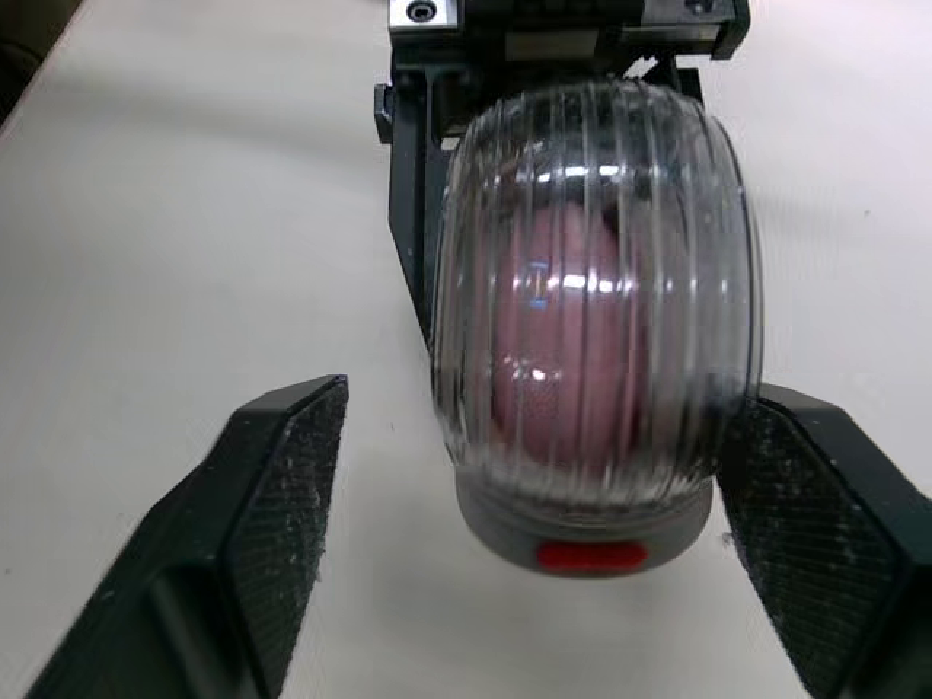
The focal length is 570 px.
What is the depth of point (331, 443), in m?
0.094
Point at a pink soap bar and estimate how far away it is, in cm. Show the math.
Pixel: (571, 356)
Edges: (570, 204), (570, 466)
Size in pixels = 466 - 204 = 262 px
Actual size ≈ 3.7 cm
Distance = focal length · actual size / size in pixels = 570 · 3.7 / 262 = 8.0 cm
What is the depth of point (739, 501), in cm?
8.5
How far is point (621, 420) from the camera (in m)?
0.078
